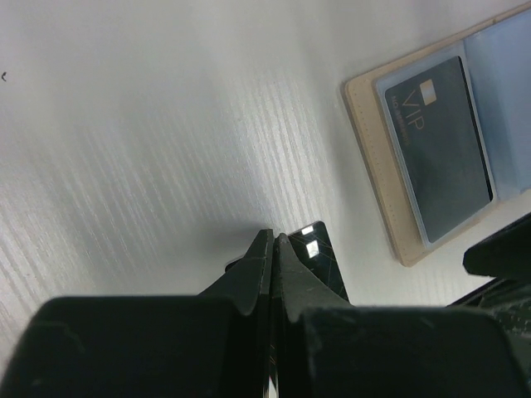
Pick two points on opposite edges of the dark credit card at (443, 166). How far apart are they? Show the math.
Actual size ≈ 8.6 cm
Endpoints: (421, 72), (458, 224)
Size in pixels = √((458 - 421)² + (224 - 72)²) = 156 px
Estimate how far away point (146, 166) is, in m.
0.130
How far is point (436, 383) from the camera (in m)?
0.029
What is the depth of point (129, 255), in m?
0.133
